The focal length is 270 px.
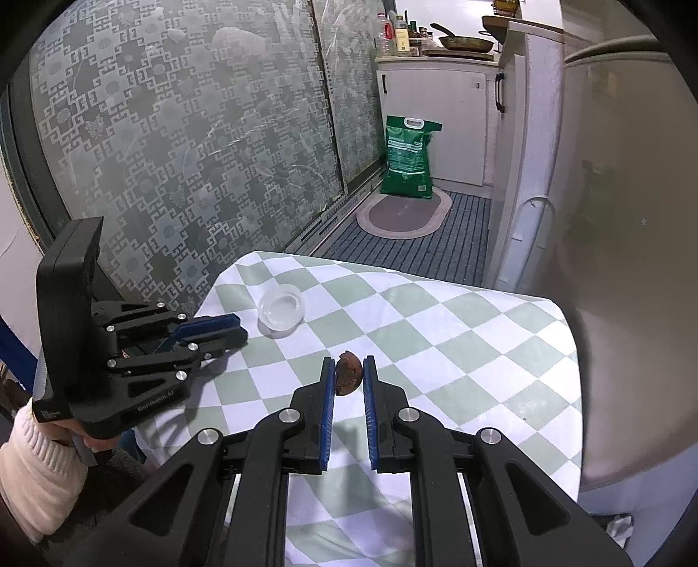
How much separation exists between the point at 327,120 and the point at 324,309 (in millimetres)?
901

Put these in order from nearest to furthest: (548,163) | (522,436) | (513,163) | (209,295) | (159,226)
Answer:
(522,436), (209,295), (548,163), (513,163), (159,226)

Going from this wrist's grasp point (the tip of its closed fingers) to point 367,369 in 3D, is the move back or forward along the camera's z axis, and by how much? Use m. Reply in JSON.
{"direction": "back", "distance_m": 0.018}

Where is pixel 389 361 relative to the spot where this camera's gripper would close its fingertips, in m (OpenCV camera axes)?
(0.026, 0.008, 0.045)

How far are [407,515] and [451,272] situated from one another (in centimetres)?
85.0

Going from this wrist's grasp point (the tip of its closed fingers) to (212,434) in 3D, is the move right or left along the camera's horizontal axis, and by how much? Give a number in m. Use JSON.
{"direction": "left", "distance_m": 0.043}

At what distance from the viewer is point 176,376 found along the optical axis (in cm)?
13.2

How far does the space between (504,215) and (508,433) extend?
0.440 meters

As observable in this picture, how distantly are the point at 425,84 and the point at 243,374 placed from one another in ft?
4.403

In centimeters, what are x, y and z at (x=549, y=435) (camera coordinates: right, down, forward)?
(11.6, 8.1, 10.5)

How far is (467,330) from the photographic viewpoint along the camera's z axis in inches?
6.90

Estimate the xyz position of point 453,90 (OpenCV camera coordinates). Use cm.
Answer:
(47.9, -92.7, 87.9)

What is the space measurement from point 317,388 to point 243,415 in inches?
3.49

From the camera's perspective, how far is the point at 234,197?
60.7 cm

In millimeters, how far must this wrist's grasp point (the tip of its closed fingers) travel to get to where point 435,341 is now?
76

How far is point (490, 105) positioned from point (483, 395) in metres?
1.278

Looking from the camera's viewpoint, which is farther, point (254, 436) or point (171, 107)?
point (171, 107)

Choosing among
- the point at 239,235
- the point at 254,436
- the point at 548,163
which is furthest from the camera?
the point at 239,235

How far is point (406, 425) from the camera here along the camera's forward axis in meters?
0.074

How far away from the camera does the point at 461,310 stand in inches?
7.32

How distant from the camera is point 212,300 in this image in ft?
0.722

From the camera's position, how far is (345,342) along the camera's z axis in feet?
0.624

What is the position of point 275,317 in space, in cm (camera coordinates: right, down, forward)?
(-6.1, 1.9, 21.5)

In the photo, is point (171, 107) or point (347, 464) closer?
point (347, 464)

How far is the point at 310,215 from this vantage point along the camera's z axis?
924 mm

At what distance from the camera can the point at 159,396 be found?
4.55 inches

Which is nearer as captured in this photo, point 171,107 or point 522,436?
point 522,436
